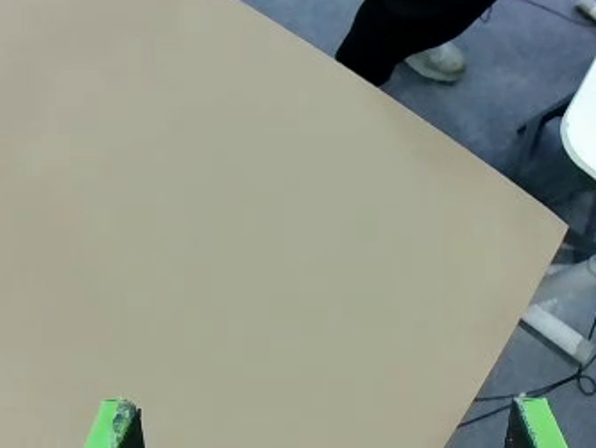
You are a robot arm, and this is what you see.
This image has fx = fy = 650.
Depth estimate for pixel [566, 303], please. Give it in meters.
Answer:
Estimated at 1.69 m.
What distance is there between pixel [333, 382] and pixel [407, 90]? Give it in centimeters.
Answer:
approx 131 cm
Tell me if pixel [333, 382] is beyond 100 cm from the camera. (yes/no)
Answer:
No.
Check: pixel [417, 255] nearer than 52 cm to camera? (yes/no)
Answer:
No.
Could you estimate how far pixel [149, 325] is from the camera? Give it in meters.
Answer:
I'd estimate 0.65 m.
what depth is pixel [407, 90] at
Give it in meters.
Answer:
Pixel [407, 90] sits about 1.81 m away.
